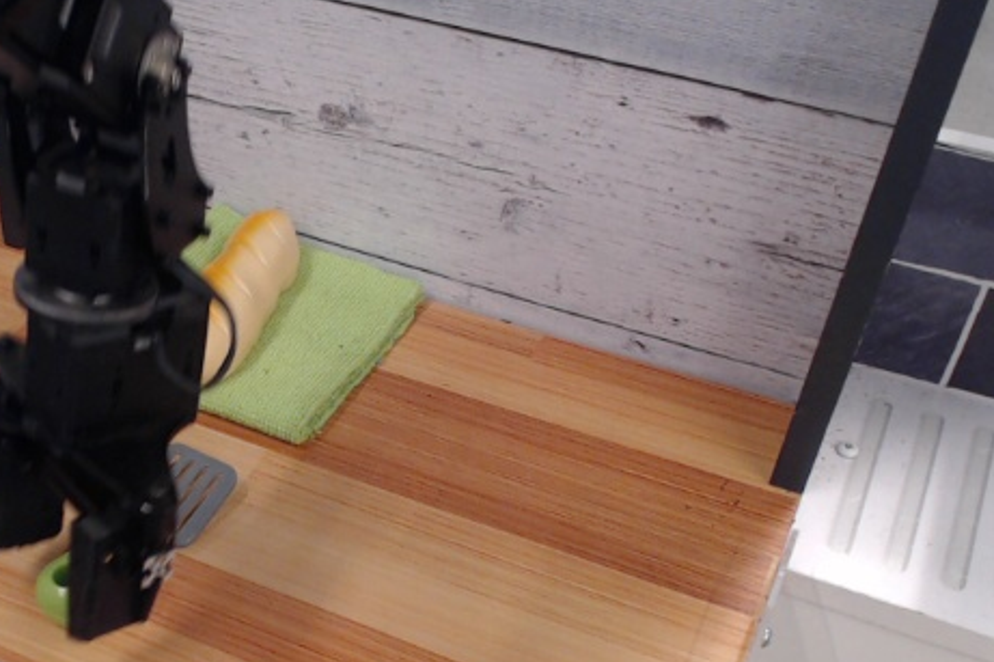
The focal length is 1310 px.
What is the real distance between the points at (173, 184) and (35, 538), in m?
0.15
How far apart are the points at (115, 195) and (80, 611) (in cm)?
12.6
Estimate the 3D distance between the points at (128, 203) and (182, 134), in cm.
2.3
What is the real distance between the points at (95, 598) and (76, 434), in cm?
4.9
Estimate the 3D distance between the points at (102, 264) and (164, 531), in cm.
8.2
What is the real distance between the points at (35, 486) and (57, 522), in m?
0.02
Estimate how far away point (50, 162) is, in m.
0.35
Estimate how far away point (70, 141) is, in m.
0.36
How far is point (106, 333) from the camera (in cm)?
36.9
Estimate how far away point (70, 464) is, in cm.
40.5
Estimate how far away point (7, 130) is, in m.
0.35
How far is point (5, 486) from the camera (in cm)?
42.7
